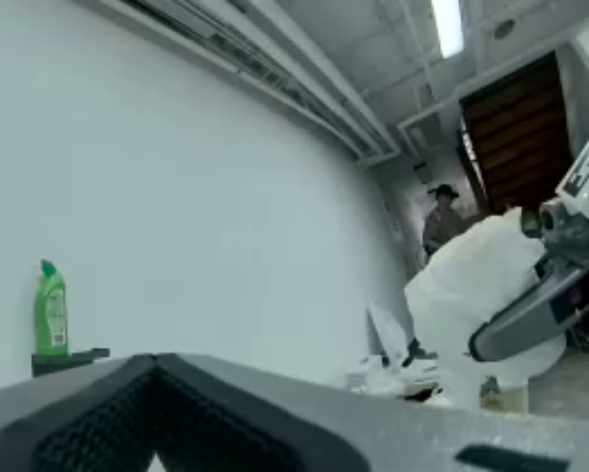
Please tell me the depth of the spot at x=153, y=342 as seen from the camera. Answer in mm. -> 975 millimetres
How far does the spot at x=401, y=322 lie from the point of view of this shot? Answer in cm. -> 392.1 centimetres
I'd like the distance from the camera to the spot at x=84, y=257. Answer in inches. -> 32.1 inches
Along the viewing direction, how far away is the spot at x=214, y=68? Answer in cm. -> 189.7 centimetres
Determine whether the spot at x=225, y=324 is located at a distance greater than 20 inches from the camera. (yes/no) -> yes
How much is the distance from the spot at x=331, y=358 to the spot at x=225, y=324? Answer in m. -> 0.990 metres
